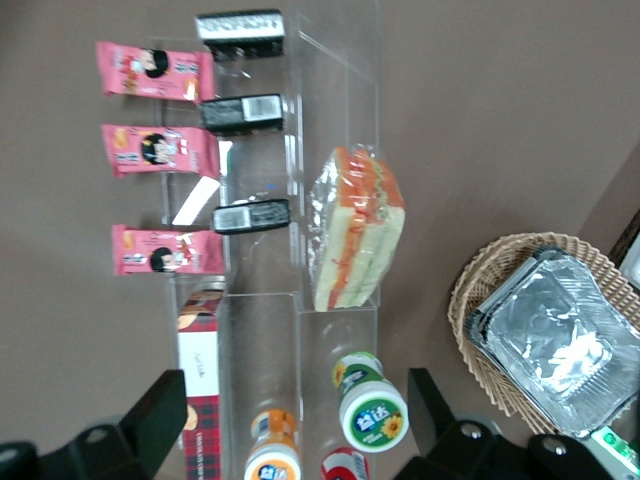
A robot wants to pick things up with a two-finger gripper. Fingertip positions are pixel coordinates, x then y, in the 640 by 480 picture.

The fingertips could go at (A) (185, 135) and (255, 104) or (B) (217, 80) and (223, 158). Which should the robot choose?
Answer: B

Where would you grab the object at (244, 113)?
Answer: [[241, 90], [249, 146]]

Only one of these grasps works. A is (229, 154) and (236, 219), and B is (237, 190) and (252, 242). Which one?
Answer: B

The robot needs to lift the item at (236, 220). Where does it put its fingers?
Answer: [[250, 189], [258, 239]]

